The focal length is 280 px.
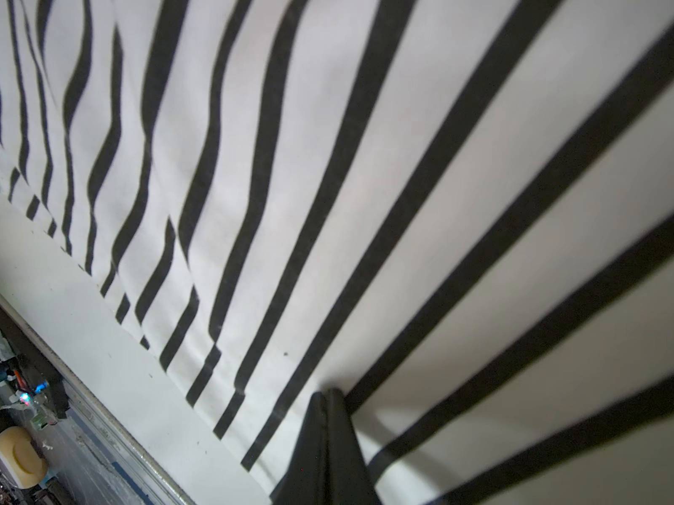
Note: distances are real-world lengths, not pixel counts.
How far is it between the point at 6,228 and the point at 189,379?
201 mm

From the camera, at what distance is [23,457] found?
1.563ft

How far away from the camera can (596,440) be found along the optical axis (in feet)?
0.21

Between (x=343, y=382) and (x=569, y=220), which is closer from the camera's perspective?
(x=569, y=220)

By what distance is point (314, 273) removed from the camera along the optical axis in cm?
8.1

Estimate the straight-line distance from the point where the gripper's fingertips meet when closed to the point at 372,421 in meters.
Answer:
0.02

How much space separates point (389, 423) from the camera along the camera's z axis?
88 mm

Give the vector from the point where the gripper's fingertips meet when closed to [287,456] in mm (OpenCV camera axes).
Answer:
(-16, 32, 25)

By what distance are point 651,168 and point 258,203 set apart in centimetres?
7.9

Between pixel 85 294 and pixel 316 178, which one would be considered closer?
pixel 316 178

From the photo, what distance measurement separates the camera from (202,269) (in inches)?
4.04

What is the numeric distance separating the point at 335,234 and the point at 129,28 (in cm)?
7.9

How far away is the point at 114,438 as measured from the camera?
0.795ft

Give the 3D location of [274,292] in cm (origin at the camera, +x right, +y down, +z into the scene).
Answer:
(-2.1, 1.2, 9.1)

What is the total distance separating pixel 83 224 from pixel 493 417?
18.2cm

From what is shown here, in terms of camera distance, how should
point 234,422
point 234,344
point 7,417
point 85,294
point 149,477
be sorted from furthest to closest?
point 7,417 → point 149,477 → point 85,294 → point 234,422 → point 234,344

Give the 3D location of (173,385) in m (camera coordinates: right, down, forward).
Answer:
(-0.091, 0.069, 0.155)

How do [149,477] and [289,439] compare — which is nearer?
[289,439]

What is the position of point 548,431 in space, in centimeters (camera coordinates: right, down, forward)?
(4.8, 3.8, 6.7)

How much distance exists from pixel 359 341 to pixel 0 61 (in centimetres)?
18.5

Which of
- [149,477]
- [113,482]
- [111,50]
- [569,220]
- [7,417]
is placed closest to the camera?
[569,220]

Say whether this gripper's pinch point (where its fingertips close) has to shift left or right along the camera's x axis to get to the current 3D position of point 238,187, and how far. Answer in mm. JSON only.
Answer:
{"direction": "left", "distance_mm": 23}

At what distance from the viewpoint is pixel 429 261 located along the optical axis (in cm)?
6.5

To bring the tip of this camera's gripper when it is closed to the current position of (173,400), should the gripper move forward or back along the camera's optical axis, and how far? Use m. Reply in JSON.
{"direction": "forward", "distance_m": 0.067}

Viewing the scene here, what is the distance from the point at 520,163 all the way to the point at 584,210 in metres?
0.01

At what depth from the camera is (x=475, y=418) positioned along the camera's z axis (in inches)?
2.92

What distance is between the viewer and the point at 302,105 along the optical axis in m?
0.06
